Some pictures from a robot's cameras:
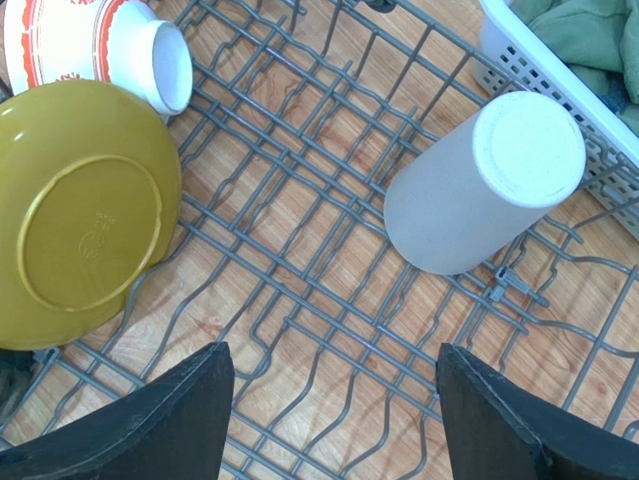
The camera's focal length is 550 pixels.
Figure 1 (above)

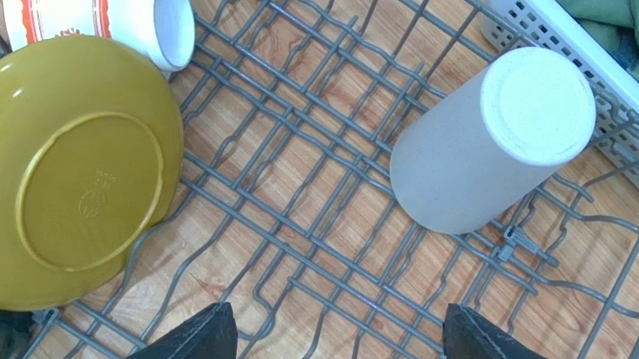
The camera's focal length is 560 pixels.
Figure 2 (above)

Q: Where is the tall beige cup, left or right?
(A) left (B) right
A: B
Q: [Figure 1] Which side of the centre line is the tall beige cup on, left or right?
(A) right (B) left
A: A
